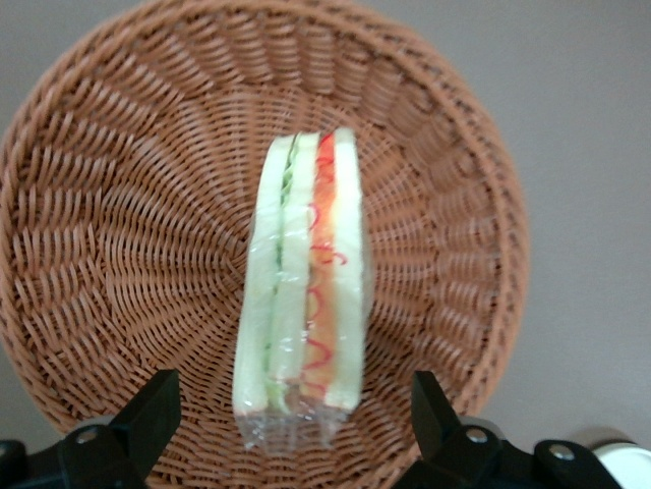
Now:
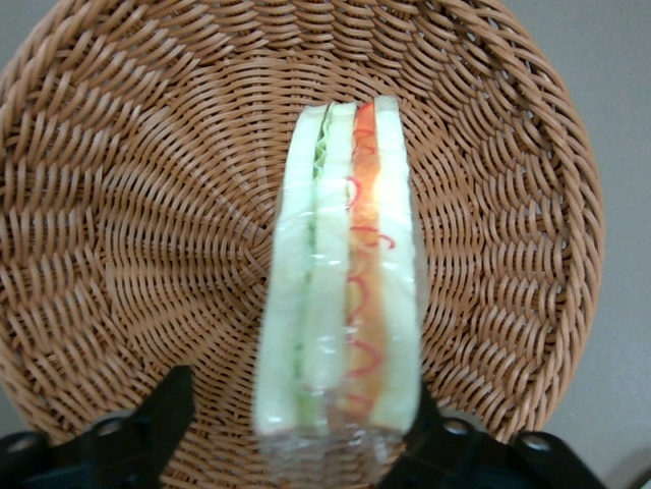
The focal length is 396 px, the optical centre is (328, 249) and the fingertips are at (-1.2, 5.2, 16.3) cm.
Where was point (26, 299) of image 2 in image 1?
[38, 305]
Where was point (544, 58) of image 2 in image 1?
[474, 99]
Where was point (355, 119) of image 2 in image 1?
[318, 149]
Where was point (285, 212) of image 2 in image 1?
[257, 234]
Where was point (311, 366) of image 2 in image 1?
[275, 362]
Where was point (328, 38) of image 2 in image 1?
[295, 75]
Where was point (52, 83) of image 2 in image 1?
[57, 121]
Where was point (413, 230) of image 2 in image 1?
[362, 248]
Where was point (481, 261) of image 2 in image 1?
[434, 267]
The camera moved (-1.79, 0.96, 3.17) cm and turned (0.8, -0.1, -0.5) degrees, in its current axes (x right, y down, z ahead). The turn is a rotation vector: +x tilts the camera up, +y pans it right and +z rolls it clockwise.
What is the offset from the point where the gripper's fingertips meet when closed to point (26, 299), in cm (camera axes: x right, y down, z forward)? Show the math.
In image 1: (38, 305)
Lens distortion: small, but the shift is too small to rely on once the turn is undone
Depth ~ 19.9 cm
Right of the camera = (x - centre x) * depth / focal length = (26 - 328) * 19.9 / 396 = -15.2 cm
Down from the camera = (y - centre y) * depth / focal length = (299 - 249) * 19.9 / 396 = 2.5 cm
From the fingertips = (right, down, depth) - fingertips = (-15.2, 2.5, 19.9) - (-1.2, 5.2, 16.3) = (-14.0, -2.7, 3.6) cm
Is that point where the fingertips would close? no
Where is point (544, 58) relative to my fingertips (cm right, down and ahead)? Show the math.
In image 1: (474, 99)
Lens distortion: small
With the camera's turn undone = (474, 99) rotated by (-0.8, 0.1, 0.5) degrees = (475, 106)
Shift in x = 475 - 544 = -69 px
Pixels from centre = 475 - 328 = 147 px
Depth = (focal length * move right - pixels from centre * move ahead) / shift = (396 * (-1.79) - 147 * 3.17) / (-69) = (-708.84 - 465.99) / (-69) = -1174.83 / (-69) = 17.0 cm
Right of the camera = (x - centre x) * depth / focal length = (544 - 328) * 17.0 / 396 = 9.3 cm
Down from the camera = (y - centre y) * depth / focal length = (58 - 249) * 17.0 / 396 = -8.2 cm
From the fingertips = (right, down, depth) - fingertips = (9.3, -8.2, 17.0) - (-1.2, 5.2, 16.3) = (10.5, -13.4, 0.7) cm
Is that point where the fingertips would close? no
